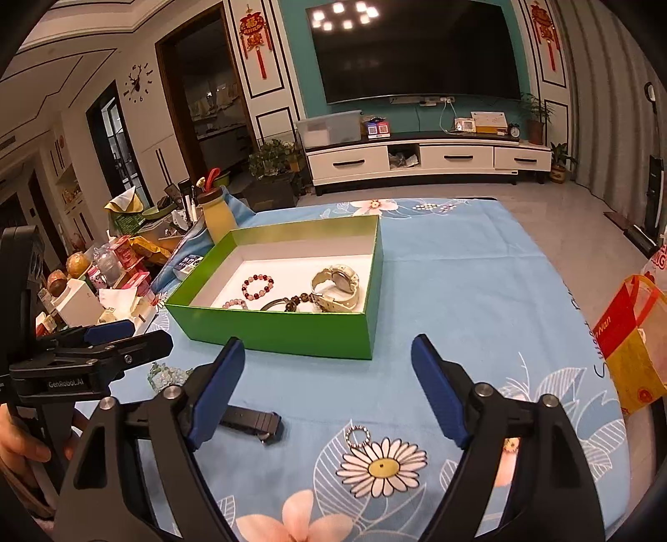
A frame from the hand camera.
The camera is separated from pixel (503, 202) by 1.45 m.
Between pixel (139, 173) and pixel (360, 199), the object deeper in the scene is pixel (139, 173).
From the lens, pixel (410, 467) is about 0.16 m away.
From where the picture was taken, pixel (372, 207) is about 0.58 m away.
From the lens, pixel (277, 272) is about 0.44 m away.
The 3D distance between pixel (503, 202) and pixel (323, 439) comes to 1.85 m.
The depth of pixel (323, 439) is 0.20 m.
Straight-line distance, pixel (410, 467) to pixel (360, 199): 1.79 m.
